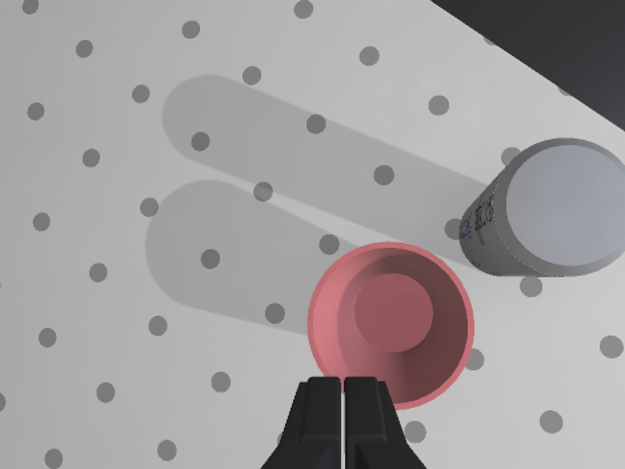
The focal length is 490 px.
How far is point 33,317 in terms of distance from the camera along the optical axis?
36.4cm

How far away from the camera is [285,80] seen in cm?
34.3

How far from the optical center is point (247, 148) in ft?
1.129

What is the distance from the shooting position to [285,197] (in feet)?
1.102

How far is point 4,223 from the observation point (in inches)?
14.74

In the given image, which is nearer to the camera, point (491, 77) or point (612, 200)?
point (612, 200)

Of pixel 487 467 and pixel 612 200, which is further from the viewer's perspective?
pixel 487 467

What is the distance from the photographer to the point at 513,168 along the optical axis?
0.597 ft

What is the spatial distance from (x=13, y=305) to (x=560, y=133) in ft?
1.296

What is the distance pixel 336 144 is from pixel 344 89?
0.125 ft

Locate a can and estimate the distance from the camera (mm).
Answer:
[553, 212], 177 mm

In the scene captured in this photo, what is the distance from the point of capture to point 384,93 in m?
0.329

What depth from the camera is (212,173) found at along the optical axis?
347 mm

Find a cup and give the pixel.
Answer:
(392, 321)

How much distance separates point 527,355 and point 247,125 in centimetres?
23.9

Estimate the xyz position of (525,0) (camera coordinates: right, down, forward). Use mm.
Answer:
(542, -595, 1218)

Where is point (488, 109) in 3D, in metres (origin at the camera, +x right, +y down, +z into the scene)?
(0.115, -0.082, 0.315)

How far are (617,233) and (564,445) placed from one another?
18.0 centimetres
